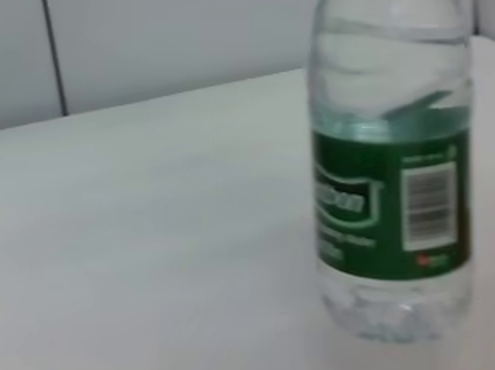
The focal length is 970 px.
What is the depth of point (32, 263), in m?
0.61
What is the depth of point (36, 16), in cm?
84.7
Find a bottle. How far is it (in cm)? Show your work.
Location: (390, 55)
Opposite edges: (309, 109), (471, 100)
Apparent span = sqrt((471 - 309)^2 + (109 - 100)^2) = 162 px
Actual span ≈ 6.4 cm
Distance from the camera = focal length * actual span / apparent span = 970 * 6.4 / 162 = 38.3 cm
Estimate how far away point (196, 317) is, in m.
0.53
